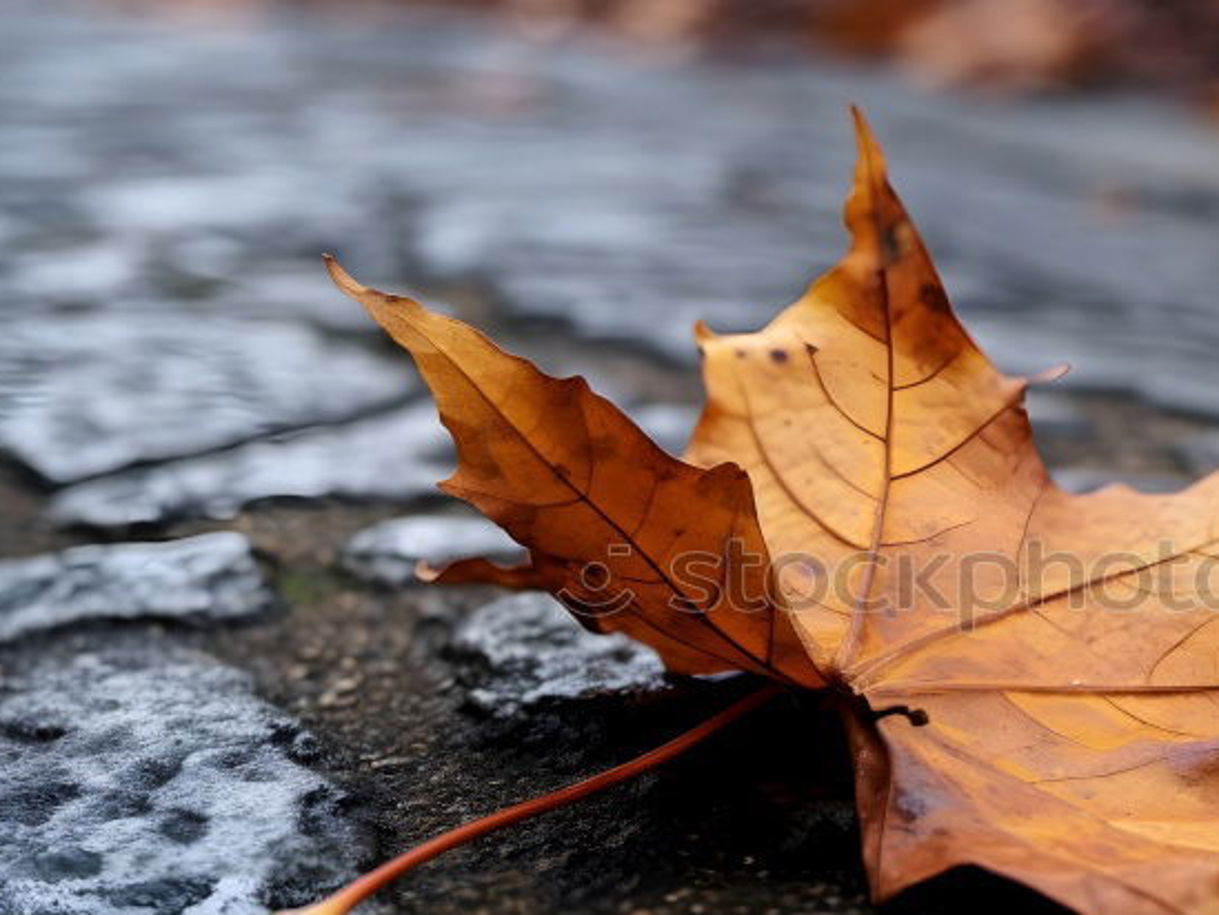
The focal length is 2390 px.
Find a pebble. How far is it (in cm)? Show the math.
Pixel: (271, 474)
Endpoints: (49, 514), (449, 447)
Apparent size = sqrt((449 - 49)**2 + (514 - 447)**2) = 406 px
True size ~ 5.5 cm
Distance from the camera = focal length * true size / apparent size = 2390 * 5.5 / 406 = 32.4 cm
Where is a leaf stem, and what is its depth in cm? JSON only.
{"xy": [325, 913], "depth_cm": 19.8}
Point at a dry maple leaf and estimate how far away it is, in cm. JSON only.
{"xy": [913, 616], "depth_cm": 23.1}
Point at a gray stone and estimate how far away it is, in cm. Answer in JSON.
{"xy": [152, 387], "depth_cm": 37.1}
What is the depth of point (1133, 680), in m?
0.229
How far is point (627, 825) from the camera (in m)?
0.226
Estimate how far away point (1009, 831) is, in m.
0.208
